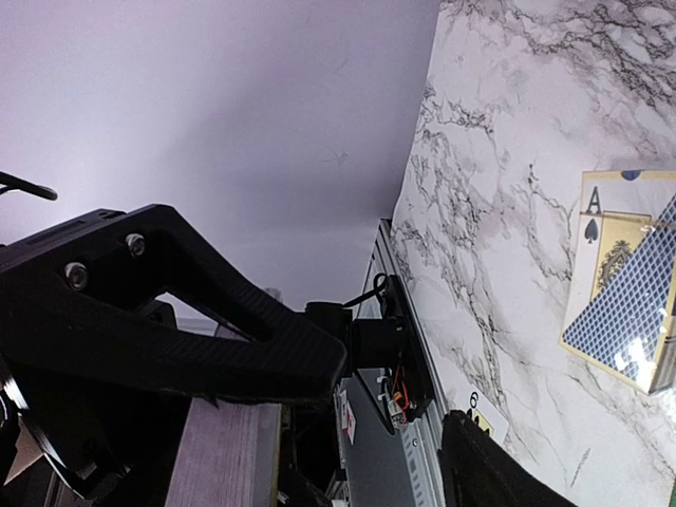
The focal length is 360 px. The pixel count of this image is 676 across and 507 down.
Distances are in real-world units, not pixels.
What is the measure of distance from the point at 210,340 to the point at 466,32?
1.216 feet

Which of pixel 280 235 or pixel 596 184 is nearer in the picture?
pixel 596 184

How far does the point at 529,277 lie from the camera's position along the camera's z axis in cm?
21.9

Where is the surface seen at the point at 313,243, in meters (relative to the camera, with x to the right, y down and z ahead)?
(-0.027, -0.012, 0.616)

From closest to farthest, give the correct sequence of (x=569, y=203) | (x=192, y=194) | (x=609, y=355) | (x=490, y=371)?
(x=609, y=355), (x=569, y=203), (x=490, y=371), (x=192, y=194)

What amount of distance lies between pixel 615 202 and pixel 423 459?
33.3 cm

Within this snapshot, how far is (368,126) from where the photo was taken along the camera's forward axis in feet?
1.627

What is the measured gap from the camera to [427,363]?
37.2cm

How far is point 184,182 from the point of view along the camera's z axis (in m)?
0.519

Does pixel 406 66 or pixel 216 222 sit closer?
pixel 406 66

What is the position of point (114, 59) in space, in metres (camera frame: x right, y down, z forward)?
(-0.290, -0.258, 0.387)

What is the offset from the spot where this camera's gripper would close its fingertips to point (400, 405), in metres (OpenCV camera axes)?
(0.081, 0.125, 0.294)

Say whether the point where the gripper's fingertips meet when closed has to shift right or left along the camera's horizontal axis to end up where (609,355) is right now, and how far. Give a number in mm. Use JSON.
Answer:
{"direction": "right", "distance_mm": 125}

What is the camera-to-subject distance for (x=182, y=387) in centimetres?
6.3

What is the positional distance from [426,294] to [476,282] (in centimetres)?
11.0

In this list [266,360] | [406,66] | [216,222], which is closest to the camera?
[266,360]

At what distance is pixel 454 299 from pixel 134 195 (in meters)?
0.490

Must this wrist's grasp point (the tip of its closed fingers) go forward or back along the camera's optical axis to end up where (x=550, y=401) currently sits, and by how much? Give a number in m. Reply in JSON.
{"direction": "forward", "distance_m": 0.088}

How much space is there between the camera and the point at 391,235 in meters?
0.537

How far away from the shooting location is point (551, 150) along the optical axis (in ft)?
0.649

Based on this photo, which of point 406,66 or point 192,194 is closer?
point 406,66

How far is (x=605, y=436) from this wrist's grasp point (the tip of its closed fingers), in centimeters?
15.2

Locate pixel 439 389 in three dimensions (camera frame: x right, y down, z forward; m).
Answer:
(0.111, 0.139, 0.336)

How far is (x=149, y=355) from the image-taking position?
6.1cm

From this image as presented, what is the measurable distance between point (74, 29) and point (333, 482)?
97.8 centimetres

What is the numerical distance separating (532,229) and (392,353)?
0.818 ft

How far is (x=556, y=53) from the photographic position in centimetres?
18.3
